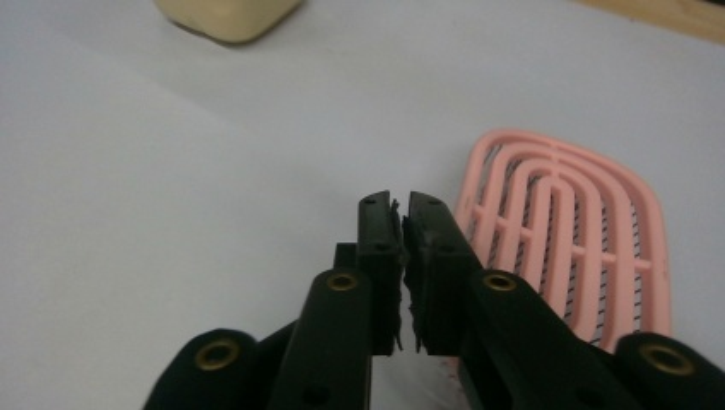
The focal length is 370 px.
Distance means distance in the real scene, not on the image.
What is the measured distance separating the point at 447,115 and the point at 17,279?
0.705 feet

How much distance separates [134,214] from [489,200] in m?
0.157

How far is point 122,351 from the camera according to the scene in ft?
0.463

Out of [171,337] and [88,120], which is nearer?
[171,337]

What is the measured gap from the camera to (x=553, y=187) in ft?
0.477

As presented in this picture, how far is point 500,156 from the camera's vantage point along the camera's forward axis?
6.02 inches

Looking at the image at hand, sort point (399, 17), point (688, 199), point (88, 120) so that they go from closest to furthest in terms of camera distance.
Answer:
point (688, 199)
point (88, 120)
point (399, 17)

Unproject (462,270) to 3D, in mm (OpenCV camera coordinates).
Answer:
(21, 14, 76)

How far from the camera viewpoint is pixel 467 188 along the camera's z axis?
140mm

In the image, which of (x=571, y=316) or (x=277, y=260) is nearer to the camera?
(x=571, y=316)

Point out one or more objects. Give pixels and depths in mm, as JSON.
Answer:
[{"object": "cream cup", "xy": [226, 17], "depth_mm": 214}, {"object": "pink brush", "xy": [568, 248], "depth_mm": 131}]

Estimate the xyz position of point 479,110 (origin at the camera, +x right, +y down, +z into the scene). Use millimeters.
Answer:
(66, -53, 210)

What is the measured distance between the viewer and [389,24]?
0.251 metres

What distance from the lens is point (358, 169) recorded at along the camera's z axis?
18.7 cm

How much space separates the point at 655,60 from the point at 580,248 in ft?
0.606

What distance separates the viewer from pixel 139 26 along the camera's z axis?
0.811 ft

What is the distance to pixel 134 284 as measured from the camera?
155mm

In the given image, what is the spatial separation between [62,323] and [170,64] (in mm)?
157
